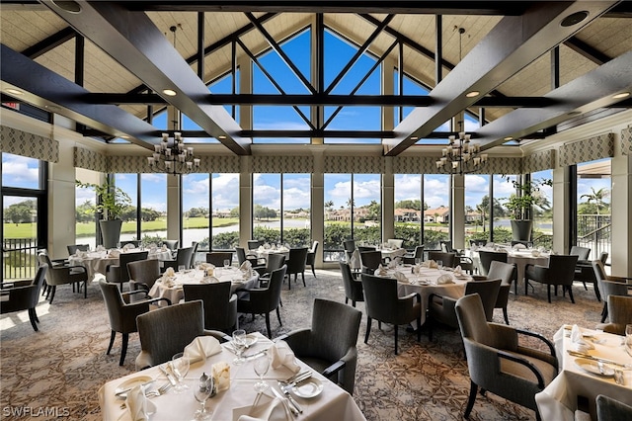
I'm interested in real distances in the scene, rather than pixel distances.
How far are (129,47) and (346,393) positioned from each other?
3374 mm

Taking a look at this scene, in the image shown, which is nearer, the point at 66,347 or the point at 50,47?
the point at 66,347

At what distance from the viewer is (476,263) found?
6.39 m

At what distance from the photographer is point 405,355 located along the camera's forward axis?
3.39 metres

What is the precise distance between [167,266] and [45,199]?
3.95 m

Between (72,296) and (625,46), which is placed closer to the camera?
(625,46)

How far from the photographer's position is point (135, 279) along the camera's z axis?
4344 mm

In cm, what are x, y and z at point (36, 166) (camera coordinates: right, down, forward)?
(-652, -102, 649)

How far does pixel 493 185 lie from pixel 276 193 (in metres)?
6.77

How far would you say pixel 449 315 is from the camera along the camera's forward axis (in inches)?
134

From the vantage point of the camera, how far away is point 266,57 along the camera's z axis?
7730 millimetres

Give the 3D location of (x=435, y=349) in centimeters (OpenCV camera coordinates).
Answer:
(152, 175, 352)

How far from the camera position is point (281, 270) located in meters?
3.90

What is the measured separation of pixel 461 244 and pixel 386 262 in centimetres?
354

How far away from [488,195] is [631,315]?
6.78 meters

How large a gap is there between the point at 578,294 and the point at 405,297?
4.94 metres

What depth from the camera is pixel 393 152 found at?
776cm

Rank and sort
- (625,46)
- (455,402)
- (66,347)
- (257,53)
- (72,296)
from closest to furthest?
(455,402)
(66,347)
(625,46)
(72,296)
(257,53)

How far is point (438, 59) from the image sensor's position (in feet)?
13.8

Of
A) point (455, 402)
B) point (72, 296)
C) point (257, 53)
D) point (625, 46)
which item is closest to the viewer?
point (455, 402)

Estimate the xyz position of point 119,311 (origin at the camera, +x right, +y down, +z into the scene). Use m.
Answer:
(-2.23, 1.15, 3.17)

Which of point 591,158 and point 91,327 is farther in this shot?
point 591,158

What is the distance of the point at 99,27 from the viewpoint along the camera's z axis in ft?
7.78
